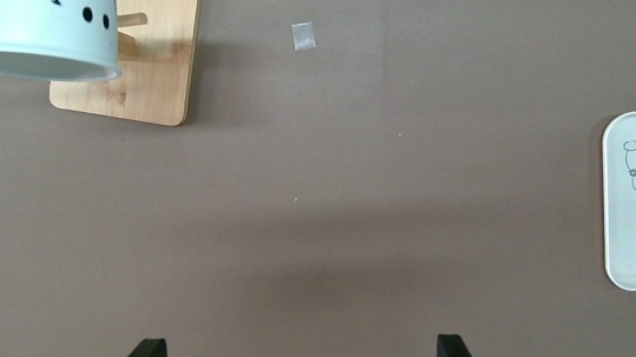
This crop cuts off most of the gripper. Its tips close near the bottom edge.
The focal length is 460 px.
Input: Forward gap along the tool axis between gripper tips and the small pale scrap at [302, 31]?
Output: 385 millimeters
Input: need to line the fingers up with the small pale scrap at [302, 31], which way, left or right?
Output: Left
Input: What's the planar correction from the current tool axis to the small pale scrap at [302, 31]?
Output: 27 millimeters left, 196 millimeters up
